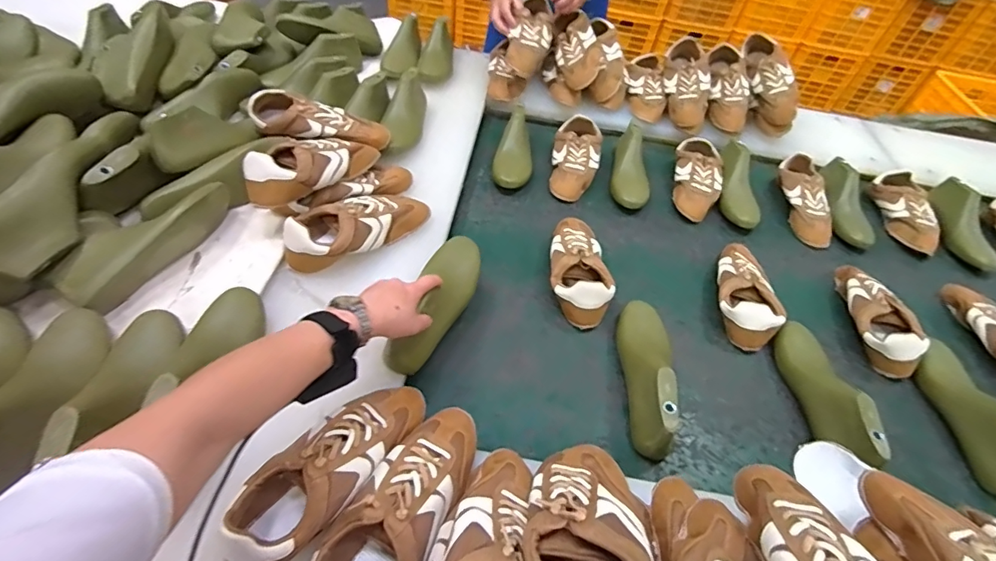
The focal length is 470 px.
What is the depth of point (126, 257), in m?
0.640
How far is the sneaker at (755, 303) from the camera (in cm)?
81.3
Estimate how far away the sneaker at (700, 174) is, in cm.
102.4
